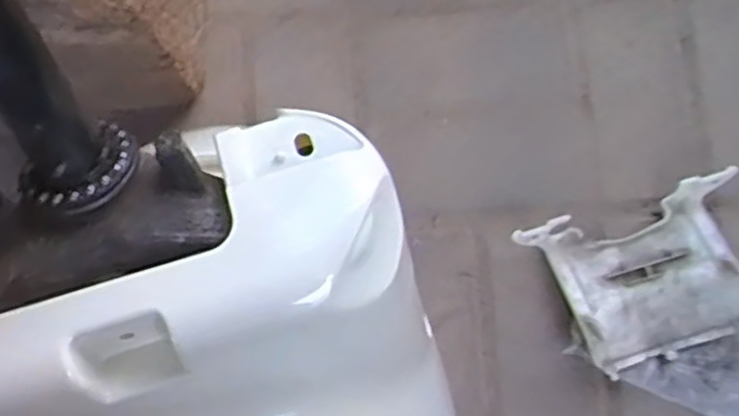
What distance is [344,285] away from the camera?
0.268 meters

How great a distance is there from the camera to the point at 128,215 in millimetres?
270

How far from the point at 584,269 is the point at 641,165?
11.5cm

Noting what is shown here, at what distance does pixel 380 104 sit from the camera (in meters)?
0.661

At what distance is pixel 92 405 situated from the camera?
0.899 ft

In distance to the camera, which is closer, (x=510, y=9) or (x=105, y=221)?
(x=105, y=221)

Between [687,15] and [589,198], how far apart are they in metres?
0.192

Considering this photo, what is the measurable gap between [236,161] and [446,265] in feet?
1.258

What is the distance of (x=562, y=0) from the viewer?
26.77 inches

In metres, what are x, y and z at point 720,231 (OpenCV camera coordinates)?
(0.292, 0.020, 0.619)

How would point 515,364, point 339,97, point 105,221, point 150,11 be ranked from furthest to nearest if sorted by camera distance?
point 339,97 > point 515,364 > point 150,11 > point 105,221

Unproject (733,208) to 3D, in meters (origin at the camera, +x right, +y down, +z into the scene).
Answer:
(0.312, 0.001, 0.637)

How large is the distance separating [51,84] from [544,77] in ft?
1.653

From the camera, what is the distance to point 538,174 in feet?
2.107

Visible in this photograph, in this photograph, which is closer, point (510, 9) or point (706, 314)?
point (706, 314)

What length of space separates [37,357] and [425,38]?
492mm

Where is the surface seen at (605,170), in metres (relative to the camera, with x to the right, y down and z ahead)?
(0.208, -0.033, 0.656)

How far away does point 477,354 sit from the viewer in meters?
0.612

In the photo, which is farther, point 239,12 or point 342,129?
point 239,12

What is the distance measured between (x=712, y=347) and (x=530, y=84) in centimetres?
26.8

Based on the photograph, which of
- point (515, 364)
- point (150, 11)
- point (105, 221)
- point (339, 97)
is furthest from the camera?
point (339, 97)

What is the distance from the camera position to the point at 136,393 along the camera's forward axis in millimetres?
277

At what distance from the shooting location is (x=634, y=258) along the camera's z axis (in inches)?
23.99
